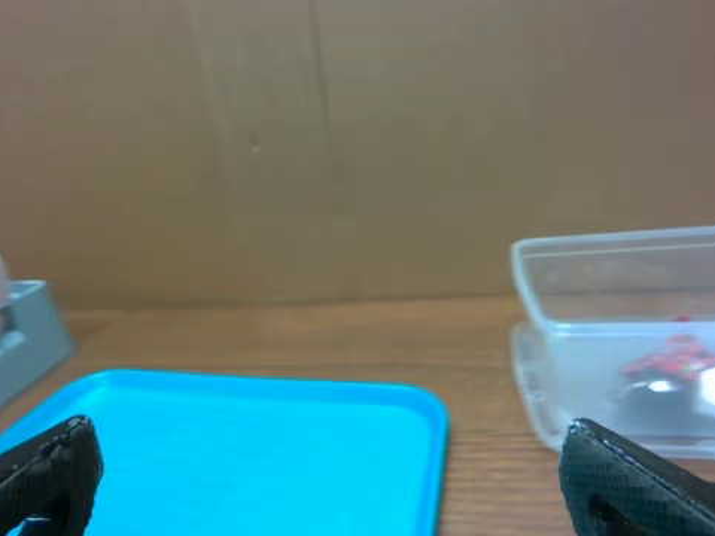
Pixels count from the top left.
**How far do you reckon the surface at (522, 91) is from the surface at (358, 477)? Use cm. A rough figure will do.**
42 cm or so.

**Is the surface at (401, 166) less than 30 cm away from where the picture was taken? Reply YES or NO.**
NO

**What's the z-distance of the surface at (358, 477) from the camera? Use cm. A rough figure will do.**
It's 37 cm away.

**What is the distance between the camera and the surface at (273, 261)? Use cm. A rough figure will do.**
I'd say 67 cm.

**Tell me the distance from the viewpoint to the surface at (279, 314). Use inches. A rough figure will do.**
Close to 26 in.

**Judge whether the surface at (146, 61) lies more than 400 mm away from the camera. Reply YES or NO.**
YES

